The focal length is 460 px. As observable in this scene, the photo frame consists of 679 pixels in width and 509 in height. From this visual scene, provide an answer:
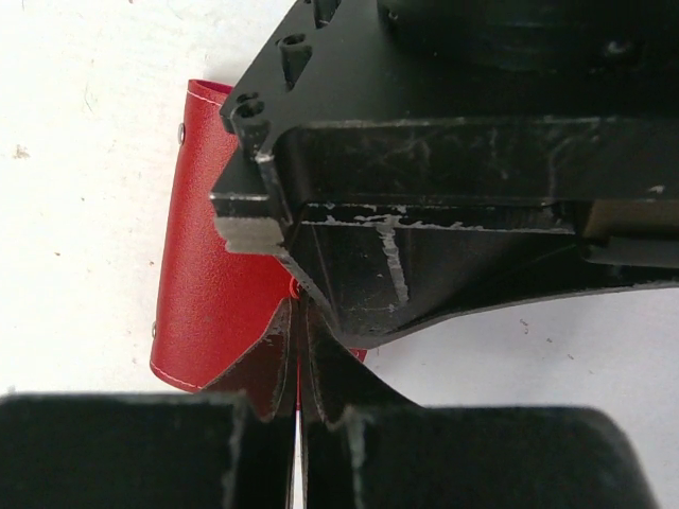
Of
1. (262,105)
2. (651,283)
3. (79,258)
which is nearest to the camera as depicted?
(262,105)

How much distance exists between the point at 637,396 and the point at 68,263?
253 millimetres

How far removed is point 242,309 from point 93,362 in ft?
0.25

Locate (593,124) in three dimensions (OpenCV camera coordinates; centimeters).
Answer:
(2.4, -1.2, 4.5)

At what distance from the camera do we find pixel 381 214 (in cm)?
7.4

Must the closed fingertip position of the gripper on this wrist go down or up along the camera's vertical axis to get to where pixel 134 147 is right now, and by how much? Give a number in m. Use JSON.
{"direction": "up", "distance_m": 0.052}

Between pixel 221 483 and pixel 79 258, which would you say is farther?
pixel 79 258

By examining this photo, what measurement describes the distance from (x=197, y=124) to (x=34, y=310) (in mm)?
101

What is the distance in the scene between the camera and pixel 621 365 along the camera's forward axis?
0.698 feet

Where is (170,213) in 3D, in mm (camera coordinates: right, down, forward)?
(-56, -13, 146)

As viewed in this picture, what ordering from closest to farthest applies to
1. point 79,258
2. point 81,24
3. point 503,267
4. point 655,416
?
point 503,267
point 81,24
point 79,258
point 655,416

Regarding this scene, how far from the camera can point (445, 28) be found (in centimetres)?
5.5

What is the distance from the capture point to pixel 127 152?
0.14m

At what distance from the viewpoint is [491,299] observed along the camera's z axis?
10.4 cm

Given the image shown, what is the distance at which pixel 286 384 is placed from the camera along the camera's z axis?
0.262ft

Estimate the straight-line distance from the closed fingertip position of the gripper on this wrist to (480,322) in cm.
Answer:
8.4

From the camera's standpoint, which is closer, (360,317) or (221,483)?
(221,483)

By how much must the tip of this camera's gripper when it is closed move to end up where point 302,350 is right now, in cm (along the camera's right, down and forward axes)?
(0.6, 0.4, -5.0)

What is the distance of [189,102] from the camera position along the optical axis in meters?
0.13

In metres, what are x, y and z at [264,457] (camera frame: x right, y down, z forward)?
(-0.007, 0.020, 0.045)

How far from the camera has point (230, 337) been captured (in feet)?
0.51

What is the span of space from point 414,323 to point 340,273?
0.03m

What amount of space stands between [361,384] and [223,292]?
0.08 meters

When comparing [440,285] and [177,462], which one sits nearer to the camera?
[177,462]

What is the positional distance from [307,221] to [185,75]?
0.09m

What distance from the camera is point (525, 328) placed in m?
0.20

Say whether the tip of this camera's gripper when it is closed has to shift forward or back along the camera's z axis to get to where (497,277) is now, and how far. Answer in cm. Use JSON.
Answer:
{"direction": "back", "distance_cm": 4.5}
